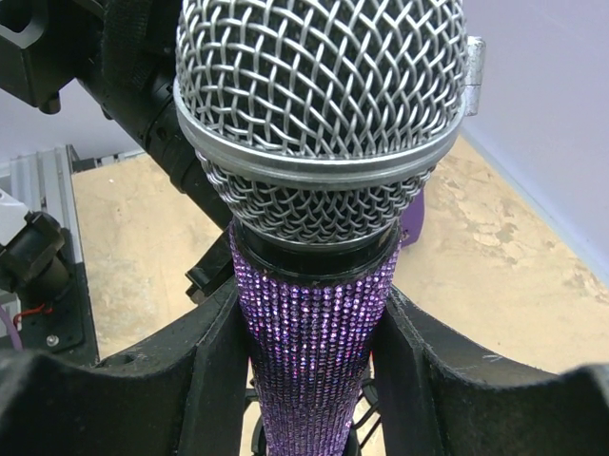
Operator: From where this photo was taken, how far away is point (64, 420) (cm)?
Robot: 4.0 cm or so.
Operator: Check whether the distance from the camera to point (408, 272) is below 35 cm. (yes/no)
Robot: no
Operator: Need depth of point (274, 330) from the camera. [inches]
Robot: The camera is 3.9 in from point (274, 330).
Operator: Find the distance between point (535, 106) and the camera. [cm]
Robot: I'd say 67.5 cm.
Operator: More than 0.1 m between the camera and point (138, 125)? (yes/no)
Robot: yes
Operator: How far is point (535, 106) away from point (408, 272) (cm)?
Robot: Looks like 35.6 cm.
